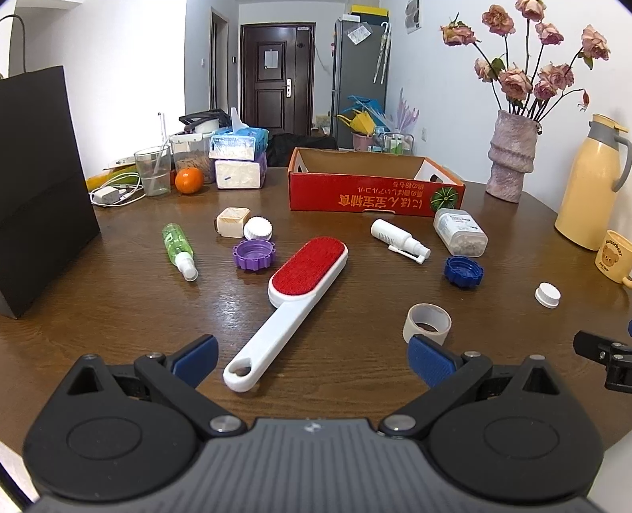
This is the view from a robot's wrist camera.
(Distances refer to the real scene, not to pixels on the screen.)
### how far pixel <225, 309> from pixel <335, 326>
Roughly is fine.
12 centimetres.

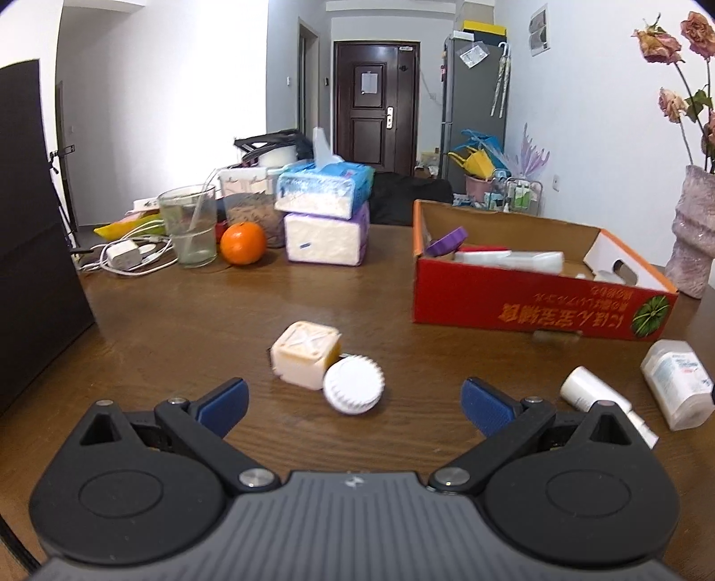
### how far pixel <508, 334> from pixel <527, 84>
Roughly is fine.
245 centimetres.

